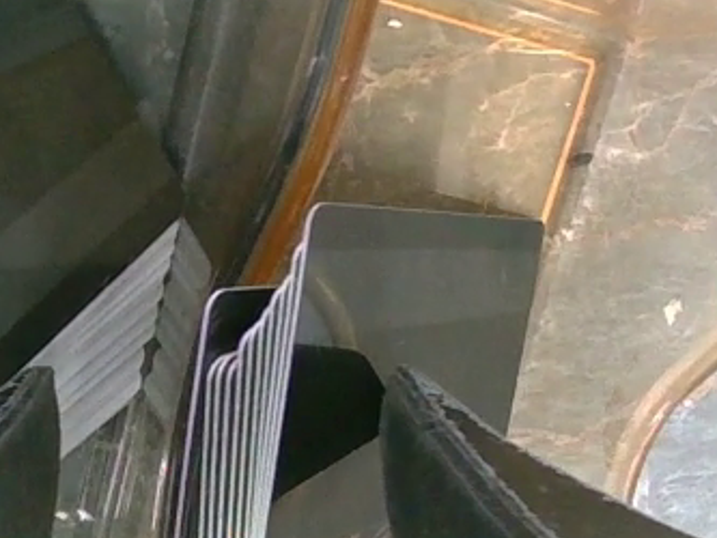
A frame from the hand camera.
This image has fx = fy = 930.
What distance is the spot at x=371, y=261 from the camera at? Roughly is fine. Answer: 144 mm.
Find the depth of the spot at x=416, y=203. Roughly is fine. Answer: The depth is 193 mm.
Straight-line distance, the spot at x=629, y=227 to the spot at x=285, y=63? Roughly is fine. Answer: My estimate is 84 mm.
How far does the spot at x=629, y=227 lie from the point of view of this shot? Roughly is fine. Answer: It's roughly 209 mm from the lens.
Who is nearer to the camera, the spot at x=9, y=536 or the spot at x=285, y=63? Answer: That's the spot at x=9, y=536.
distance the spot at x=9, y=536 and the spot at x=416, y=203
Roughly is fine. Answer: They're about 110 mm apart.
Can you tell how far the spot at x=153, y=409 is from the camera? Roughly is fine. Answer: The spot at x=153, y=409 sits about 173 mm away.
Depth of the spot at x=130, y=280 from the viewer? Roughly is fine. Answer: Somewhere near 160 mm.
